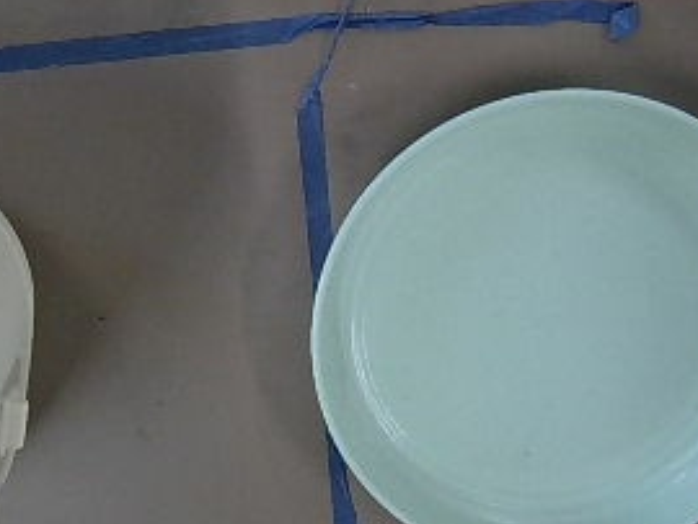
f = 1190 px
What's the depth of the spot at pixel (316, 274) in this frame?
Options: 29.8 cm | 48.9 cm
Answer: 48.9 cm
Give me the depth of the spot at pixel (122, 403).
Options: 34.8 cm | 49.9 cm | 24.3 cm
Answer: 49.9 cm
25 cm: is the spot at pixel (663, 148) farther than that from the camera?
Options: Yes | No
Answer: Yes
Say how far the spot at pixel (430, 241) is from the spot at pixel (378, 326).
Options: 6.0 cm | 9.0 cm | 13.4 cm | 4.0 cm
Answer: 4.0 cm
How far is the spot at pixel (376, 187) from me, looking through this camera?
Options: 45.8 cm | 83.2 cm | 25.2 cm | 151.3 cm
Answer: 45.8 cm
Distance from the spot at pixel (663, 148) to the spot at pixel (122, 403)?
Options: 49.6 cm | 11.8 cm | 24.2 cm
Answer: 24.2 cm
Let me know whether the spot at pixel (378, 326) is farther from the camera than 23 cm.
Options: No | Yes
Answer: Yes
